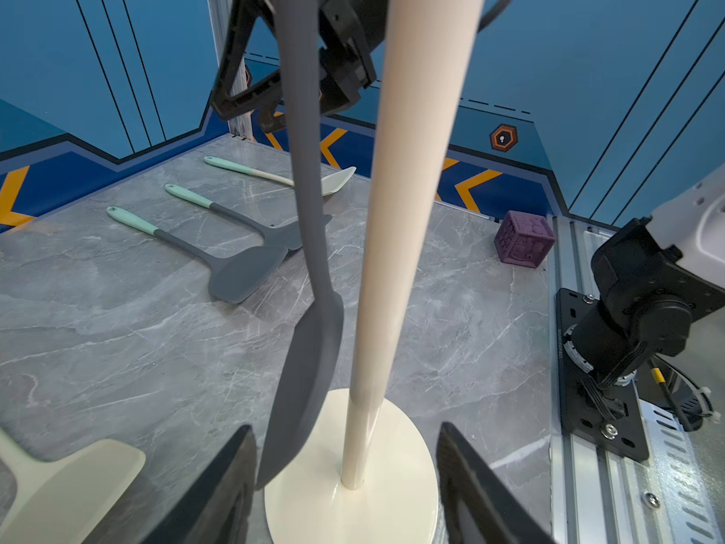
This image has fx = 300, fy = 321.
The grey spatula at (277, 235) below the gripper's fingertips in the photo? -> No
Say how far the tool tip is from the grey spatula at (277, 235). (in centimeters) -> Roughly 40.2 centimetres
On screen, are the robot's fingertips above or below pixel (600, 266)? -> Below
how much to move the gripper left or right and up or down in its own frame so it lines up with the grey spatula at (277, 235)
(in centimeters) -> Left: 10.9 centimetres and down: 8.3 centimetres
